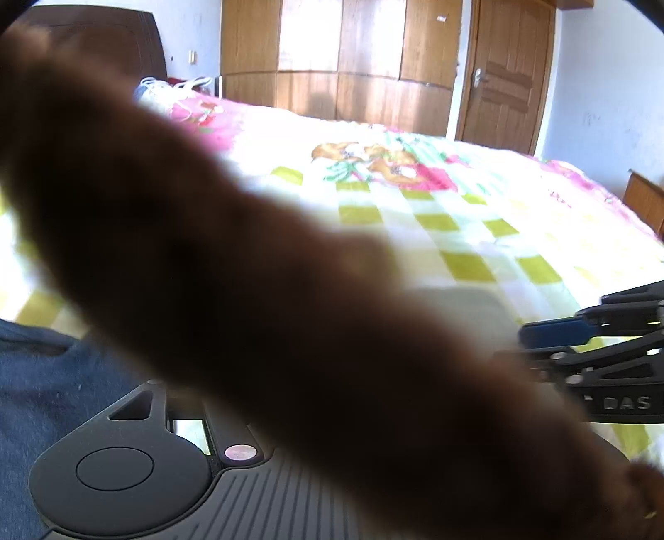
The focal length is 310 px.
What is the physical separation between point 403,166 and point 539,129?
8.975ft

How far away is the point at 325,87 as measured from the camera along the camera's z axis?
70.59 inches

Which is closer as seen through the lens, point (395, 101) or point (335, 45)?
point (335, 45)

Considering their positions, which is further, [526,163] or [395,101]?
[395,101]

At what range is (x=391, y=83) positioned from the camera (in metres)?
1.75

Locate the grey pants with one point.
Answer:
[469, 308]

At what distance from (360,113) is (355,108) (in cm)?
5.4

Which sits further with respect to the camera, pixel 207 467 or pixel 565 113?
pixel 565 113

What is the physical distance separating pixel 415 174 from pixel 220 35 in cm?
202.0

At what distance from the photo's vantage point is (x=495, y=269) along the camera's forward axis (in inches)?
12.36

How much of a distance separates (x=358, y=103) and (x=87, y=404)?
7.164 feet

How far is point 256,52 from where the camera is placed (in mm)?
1620

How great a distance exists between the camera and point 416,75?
66.99 inches

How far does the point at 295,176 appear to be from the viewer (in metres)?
0.46

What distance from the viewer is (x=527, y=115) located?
85.69 inches

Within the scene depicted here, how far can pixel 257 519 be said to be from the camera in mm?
36

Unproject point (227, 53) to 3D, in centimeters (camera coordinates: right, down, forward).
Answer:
(-74.1, -159.8, 161.4)

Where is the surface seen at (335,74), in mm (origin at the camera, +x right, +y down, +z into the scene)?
(5, -1400, 1731)
